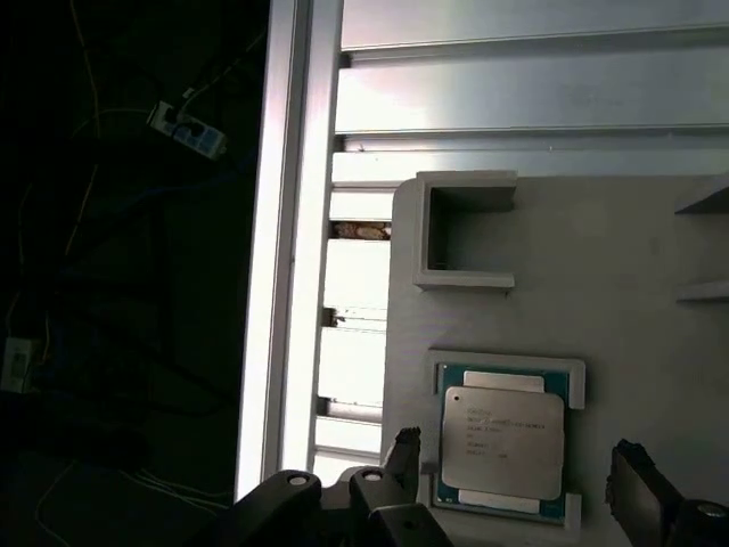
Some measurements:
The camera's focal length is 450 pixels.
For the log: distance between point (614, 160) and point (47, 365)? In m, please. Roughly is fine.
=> ~1.41 m
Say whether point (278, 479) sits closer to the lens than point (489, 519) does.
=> Yes
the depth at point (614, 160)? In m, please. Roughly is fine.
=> ~0.18 m
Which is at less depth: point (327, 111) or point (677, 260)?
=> Point (677, 260)
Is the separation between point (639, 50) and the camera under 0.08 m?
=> No
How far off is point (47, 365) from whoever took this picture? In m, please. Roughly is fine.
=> ~1.19 m
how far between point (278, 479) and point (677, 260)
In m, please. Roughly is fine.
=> ~0.16 m
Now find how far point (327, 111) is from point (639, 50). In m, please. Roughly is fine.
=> ~0.13 m
